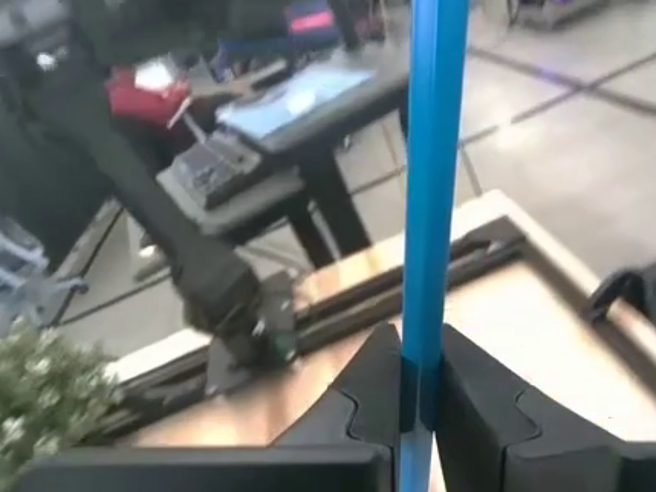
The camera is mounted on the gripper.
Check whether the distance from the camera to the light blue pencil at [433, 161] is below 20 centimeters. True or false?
True
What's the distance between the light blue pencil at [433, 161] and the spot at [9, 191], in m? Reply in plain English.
The direct distance between the light blue pencil at [433, 161] and the spot at [9, 191] works out to 4.153 meters.
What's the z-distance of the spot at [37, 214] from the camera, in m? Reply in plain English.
The camera is separated from the spot at [37, 214] by 3.667 meters.
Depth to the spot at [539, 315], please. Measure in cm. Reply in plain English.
In this image, the depth of the spot at [539, 315] is roughly 51.8 centimeters.
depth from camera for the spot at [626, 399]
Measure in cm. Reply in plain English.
Along the camera's viewing axis, the spot at [626, 399] is 40.0 centimeters out.
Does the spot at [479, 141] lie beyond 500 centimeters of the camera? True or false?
False
